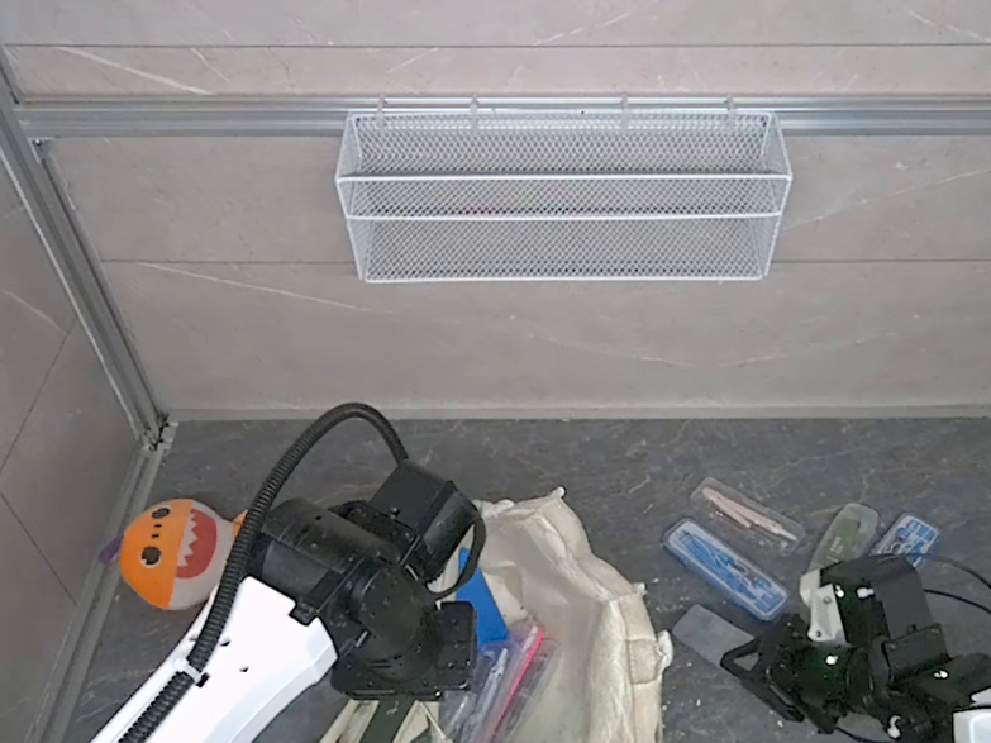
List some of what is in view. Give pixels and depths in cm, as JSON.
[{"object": "clear case pink compass set", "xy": [758, 518], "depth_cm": 111.6}, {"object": "white wire mesh basket", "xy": [420, 206], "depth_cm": 102.4}]
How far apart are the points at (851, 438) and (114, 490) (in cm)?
97.3
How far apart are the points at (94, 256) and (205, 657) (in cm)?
79.8
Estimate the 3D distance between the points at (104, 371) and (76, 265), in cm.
15.9
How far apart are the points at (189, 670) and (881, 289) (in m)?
0.941
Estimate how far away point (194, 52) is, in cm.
89.8
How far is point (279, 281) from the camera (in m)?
1.090
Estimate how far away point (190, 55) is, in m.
0.898
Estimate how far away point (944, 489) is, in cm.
116.1
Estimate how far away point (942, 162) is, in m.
0.993
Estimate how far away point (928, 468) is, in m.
1.182
